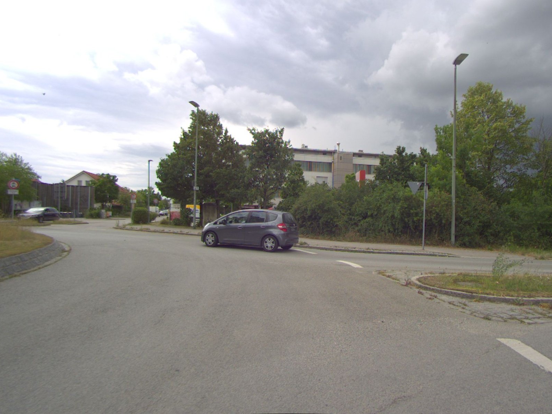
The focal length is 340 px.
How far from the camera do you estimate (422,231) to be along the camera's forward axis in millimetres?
16096

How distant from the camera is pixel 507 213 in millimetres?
16236

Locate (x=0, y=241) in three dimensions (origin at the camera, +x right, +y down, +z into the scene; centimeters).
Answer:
(-584, 71, 750)

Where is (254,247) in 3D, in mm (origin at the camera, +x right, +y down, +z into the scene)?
(-709, 1309, 11443)

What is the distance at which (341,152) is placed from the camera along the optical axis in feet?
230

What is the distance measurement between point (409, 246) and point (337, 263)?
229 inches

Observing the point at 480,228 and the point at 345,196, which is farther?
the point at 345,196

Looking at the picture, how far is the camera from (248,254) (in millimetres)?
9502

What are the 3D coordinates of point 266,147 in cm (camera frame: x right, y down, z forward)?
(-65, -406, 2418)

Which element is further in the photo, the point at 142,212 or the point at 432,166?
the point at 142,212

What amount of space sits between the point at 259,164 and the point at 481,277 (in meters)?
20.4

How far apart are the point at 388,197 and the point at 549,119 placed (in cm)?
790

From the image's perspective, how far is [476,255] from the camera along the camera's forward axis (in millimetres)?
11157

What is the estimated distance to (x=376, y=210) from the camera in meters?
16.7

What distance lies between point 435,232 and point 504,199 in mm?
4887

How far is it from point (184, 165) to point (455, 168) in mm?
17886

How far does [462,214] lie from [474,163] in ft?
15.1

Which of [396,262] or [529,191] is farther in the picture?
[529,191]

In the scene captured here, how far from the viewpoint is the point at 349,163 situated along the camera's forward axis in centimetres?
7040

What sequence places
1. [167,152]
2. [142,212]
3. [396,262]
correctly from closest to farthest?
[396,262], [167,152], [142,212]

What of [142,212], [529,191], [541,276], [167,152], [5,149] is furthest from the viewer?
[5,149]

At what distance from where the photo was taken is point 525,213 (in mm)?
14729

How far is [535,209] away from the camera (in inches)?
587
